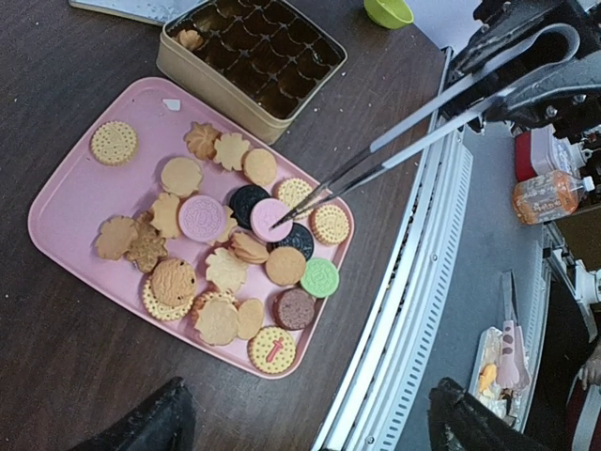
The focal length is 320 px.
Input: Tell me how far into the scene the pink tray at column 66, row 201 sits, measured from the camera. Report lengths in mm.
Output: 236
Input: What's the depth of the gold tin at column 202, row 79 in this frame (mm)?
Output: 297
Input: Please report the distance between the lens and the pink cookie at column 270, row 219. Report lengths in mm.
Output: 316
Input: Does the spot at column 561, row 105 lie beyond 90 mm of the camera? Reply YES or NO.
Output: YES
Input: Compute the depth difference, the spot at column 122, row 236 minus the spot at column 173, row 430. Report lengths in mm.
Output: 165
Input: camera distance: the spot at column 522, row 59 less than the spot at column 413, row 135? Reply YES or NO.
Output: YES
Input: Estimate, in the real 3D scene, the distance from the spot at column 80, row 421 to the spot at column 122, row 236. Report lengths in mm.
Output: 181
